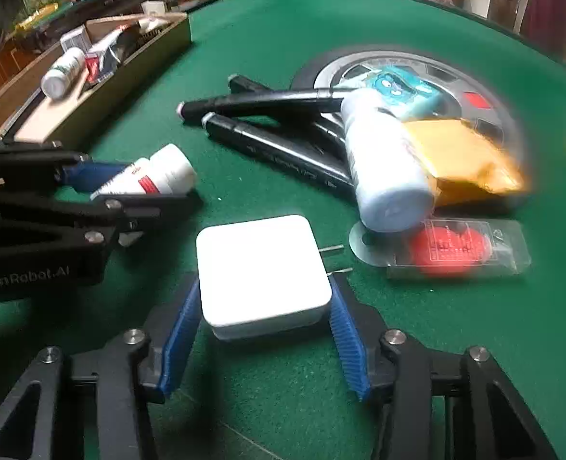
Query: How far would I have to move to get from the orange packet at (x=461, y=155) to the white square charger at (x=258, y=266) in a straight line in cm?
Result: 12.6 cm
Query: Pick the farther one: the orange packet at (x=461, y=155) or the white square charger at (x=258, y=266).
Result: the orange packet
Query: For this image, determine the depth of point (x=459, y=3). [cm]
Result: 122.3 cm
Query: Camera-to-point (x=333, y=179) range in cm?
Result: 16.1 cm
